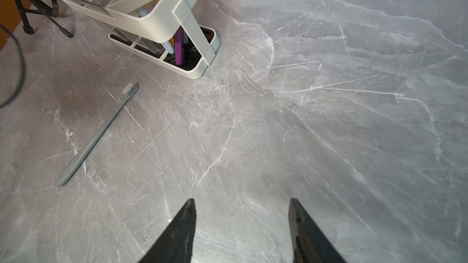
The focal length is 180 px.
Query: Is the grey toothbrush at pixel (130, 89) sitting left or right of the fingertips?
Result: Left!
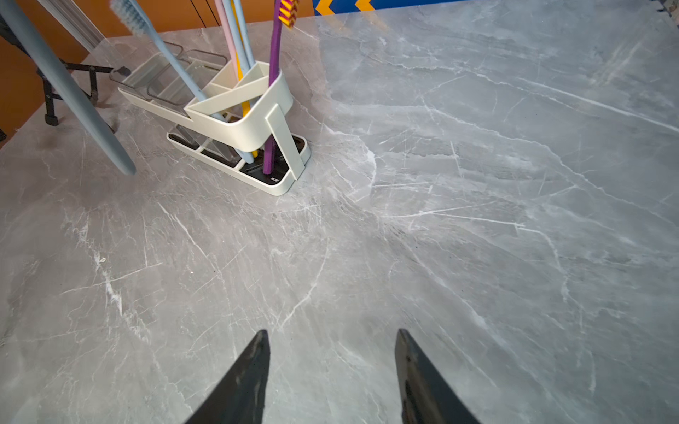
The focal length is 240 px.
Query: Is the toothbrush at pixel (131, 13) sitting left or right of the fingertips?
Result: Left!
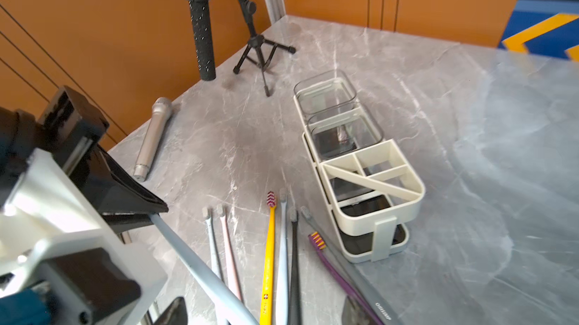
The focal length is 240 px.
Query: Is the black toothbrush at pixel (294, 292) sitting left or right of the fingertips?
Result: Right!
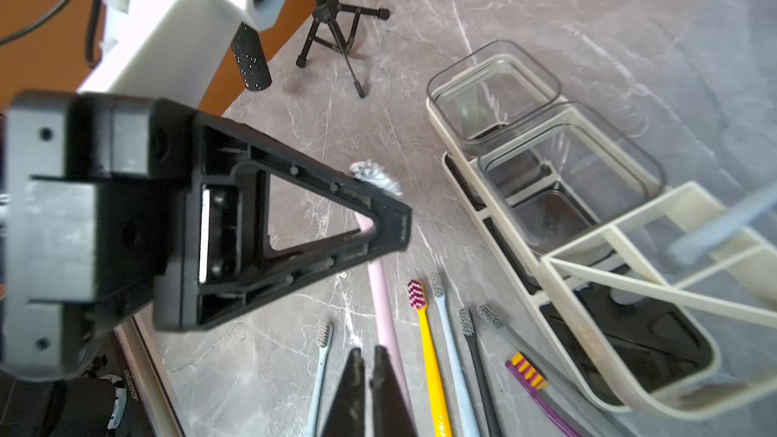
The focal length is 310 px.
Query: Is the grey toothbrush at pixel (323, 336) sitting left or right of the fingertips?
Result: Left!
